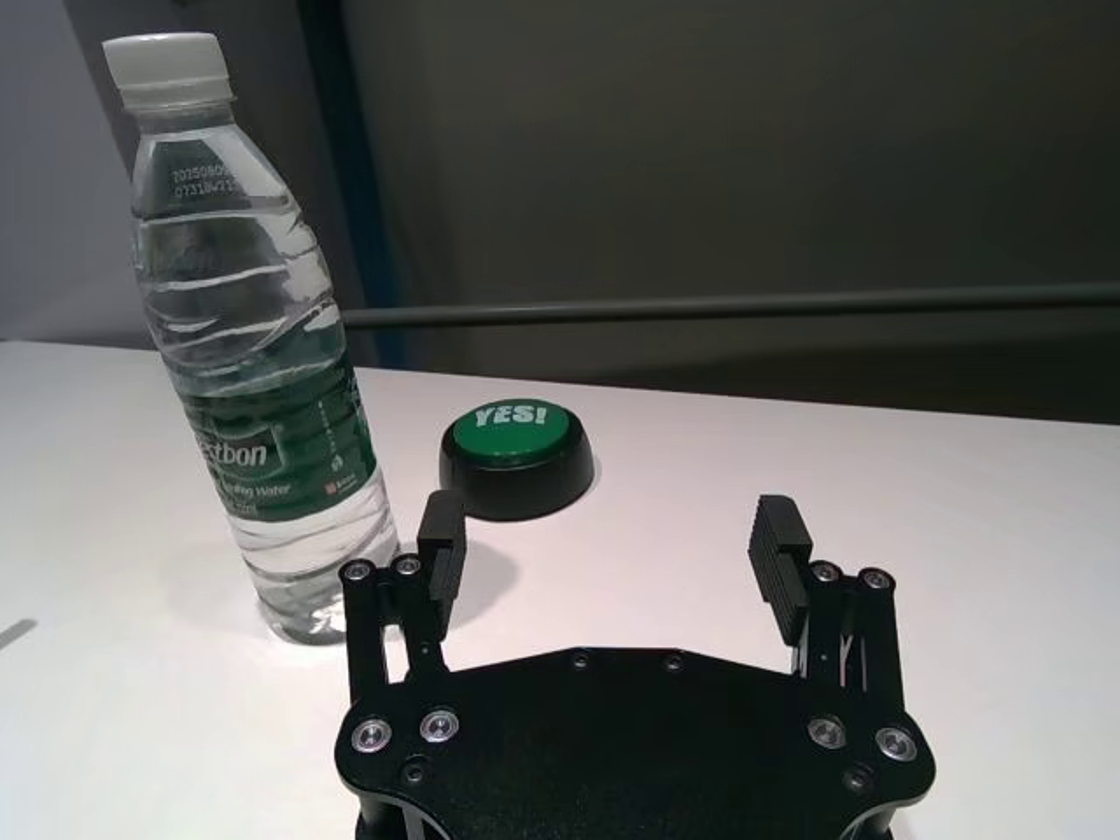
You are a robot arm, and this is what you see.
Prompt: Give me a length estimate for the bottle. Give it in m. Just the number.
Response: 0.221

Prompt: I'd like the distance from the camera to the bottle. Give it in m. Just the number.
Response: 0.215

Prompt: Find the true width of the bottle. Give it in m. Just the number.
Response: 0.058

